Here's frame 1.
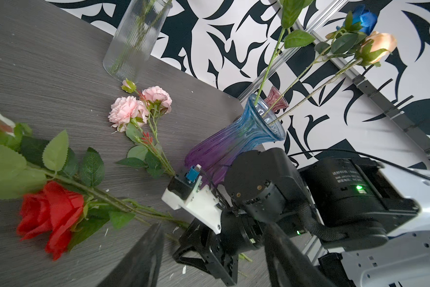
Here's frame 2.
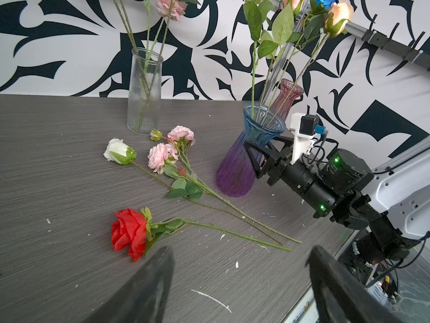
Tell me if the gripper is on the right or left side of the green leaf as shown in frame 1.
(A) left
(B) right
B
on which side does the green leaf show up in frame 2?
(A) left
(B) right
B
